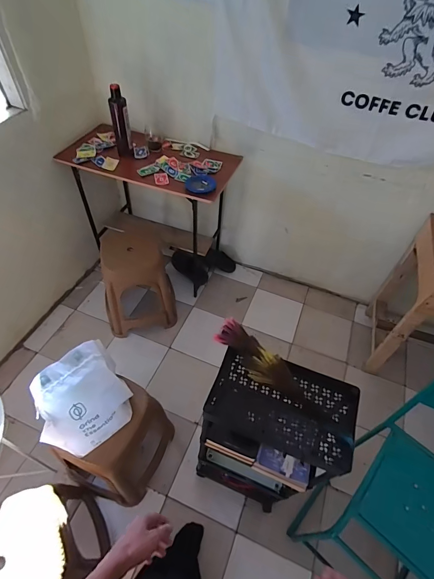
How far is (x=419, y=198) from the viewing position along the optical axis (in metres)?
1.403

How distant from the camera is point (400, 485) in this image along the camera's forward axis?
97.9cm

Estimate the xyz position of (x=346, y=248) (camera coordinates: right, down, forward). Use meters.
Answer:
(0.711, -0.227, 1.755)

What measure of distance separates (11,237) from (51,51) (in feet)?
2.629

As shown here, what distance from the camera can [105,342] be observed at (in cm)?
183.6

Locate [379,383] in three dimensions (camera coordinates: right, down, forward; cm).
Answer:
(79.5, 46.1, 156.9)

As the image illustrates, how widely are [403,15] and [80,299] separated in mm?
1862

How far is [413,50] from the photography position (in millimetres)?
1061

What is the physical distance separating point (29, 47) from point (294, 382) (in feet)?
4.913

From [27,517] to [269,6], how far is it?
1.736 meters

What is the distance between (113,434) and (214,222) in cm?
123.0

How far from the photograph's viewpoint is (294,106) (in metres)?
1.314

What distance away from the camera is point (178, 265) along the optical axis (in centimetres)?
192.1

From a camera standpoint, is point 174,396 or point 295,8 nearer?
point 295,8

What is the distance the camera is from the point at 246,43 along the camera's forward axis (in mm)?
1208

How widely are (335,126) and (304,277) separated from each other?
0.880m

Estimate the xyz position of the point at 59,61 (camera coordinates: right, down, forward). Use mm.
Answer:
(-637, -924, 1297)

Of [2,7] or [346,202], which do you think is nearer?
[2,7]

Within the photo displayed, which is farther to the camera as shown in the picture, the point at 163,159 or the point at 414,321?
the point at 163,159

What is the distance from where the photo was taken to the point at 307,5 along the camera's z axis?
3.526 feet

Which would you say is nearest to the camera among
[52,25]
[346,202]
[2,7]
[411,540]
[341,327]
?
[411,540]

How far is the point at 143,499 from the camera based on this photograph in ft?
4.080

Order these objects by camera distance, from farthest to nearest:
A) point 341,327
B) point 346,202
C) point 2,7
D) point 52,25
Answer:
point 341,327
point 346,202
point 52,25
point 2,7
